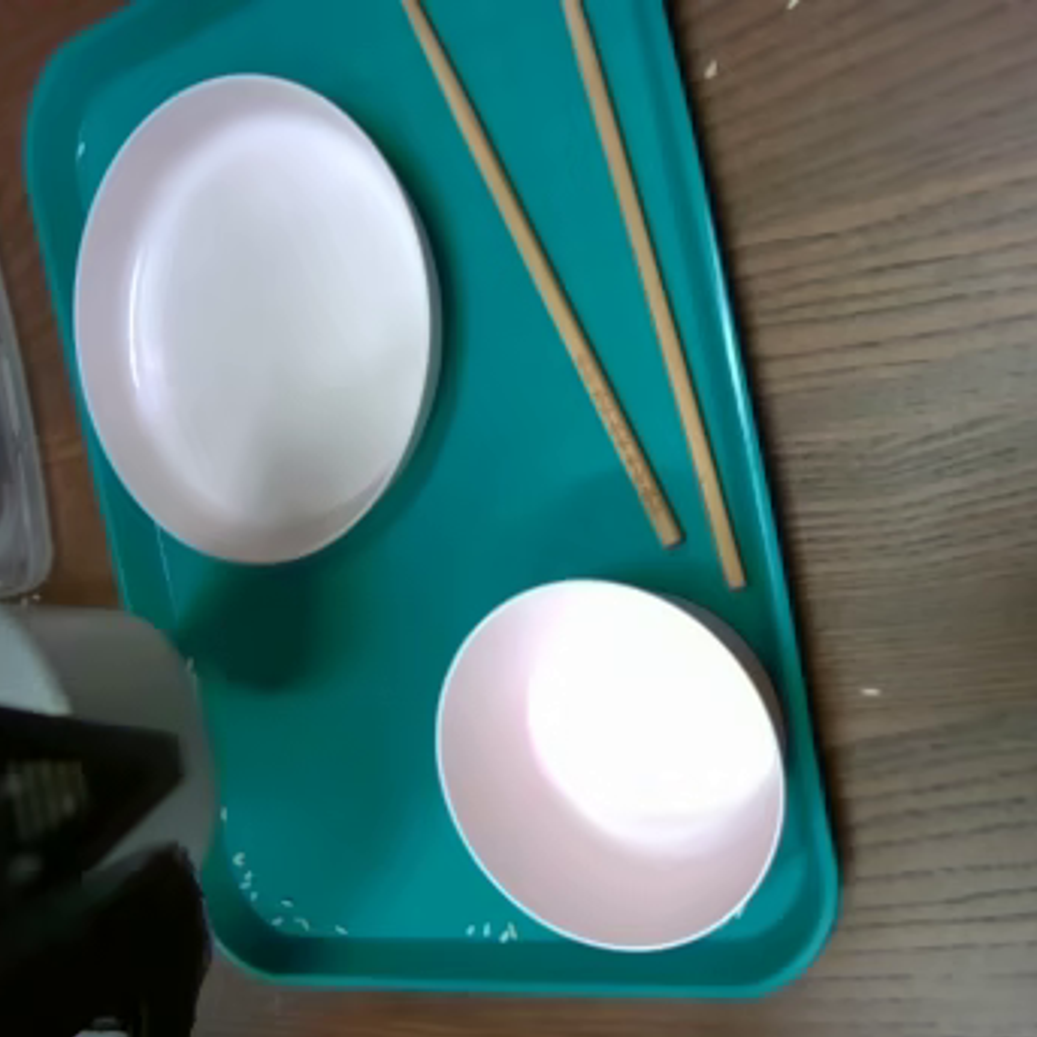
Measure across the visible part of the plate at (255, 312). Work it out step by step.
True span: about 18.5 cm
Edge pixels: (255, 77), (255, 563)
Span in the image = 563 - 77 = 486 px
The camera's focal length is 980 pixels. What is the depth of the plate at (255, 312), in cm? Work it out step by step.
Depth = focal length * true span / span in the image = 980 * 18.5 / 486 = 37.3 cm
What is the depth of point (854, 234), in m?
0.305
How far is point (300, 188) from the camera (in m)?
0.379
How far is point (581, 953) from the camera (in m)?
0.370
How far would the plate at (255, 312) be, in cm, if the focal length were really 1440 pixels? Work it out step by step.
Depth = focal length * true span / span in the image = 1440 * 18.5 / 486 = 54.8 cm
